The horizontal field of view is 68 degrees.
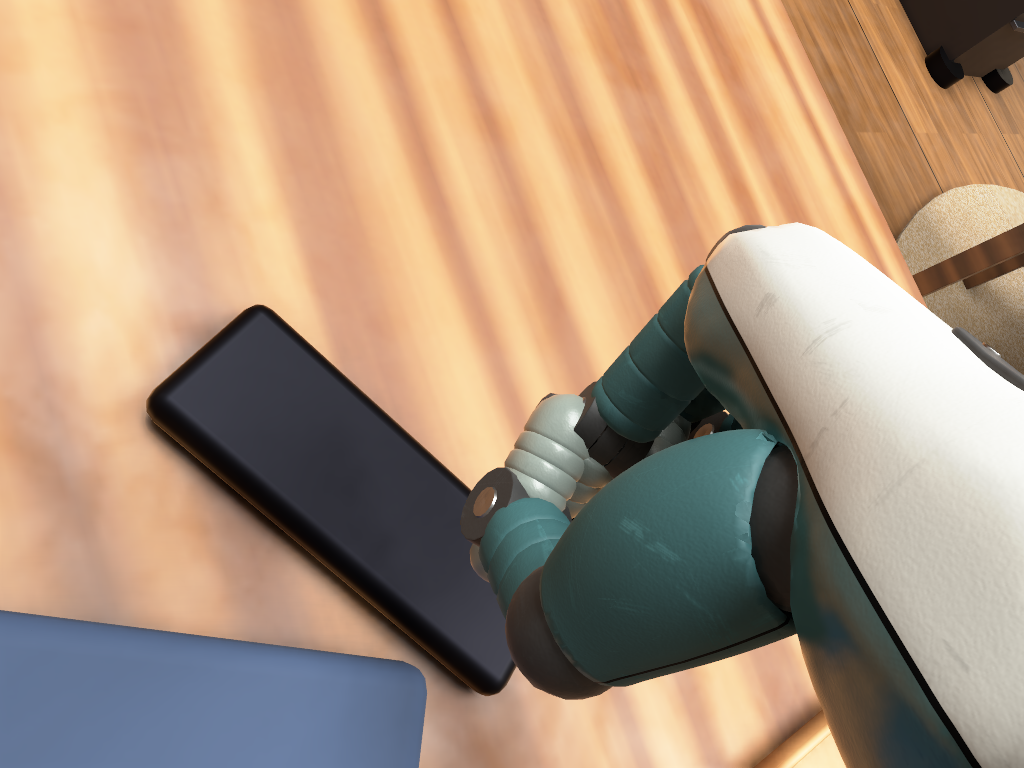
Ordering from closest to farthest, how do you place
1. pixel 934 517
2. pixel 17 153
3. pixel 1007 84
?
pixel 934 517, pixel 17 153, pixel 1007 84

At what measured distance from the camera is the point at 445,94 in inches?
12.83

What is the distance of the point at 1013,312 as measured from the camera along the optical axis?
5.480ft

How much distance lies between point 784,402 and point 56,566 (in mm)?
187

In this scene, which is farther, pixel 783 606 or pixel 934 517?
pixel 783 606

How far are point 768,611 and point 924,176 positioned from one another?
1.903 meters

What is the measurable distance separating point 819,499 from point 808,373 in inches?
0.78

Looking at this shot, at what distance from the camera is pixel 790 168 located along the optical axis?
1.508 feet

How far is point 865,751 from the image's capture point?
0.076 meters

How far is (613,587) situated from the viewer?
4.11 inches

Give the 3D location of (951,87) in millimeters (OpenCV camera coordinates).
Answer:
(1150, -776, 1972)

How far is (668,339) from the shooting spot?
0.144 metres

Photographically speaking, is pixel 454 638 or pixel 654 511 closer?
pixel 654 511

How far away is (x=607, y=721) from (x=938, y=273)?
1.269 meters

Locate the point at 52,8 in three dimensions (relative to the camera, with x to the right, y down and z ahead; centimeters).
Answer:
(-14.9, -12.2, 24.5)

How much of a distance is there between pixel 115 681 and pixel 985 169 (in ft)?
7.367

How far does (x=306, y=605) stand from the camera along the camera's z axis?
22.5cm

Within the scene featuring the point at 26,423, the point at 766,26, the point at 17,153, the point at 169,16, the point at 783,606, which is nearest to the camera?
the point at 783,606

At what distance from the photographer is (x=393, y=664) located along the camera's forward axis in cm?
21.0

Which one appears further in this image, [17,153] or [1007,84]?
[1007,84]

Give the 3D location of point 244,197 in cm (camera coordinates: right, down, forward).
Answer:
(-9.2, -6.4, 25.9)

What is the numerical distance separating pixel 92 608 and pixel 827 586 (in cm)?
18.8

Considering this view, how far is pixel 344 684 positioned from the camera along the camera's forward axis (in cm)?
19.8
